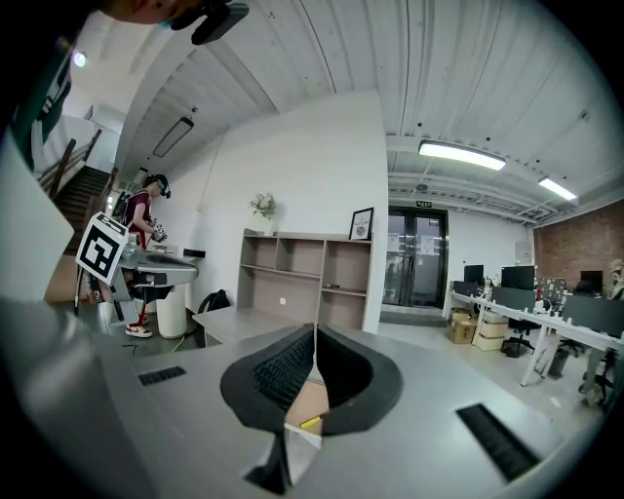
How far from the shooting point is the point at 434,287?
9.578 ft

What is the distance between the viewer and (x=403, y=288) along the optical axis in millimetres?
3145

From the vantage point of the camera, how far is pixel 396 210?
335.8 centimetres

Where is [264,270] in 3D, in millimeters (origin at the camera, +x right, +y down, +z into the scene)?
(-397, 164, 1100)

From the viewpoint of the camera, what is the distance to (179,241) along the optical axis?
161.8 centimetres

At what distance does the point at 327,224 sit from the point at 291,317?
704mm

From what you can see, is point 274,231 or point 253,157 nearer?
point 274,231

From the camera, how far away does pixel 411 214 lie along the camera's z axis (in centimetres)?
323.7

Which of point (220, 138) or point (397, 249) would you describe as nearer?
point (220, 138)

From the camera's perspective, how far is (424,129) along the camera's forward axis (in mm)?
1343

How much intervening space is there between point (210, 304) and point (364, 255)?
1288 millimetres

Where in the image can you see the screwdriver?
(310, 423)

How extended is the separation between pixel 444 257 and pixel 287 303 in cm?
383.3

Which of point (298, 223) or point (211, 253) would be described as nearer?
point (298, 223)

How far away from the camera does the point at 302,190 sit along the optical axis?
3.514 ft

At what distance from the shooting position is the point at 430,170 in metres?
2.028

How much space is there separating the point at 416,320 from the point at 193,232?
14.309ft

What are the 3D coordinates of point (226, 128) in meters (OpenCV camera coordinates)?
(-1.330, -1.811, 1.620)
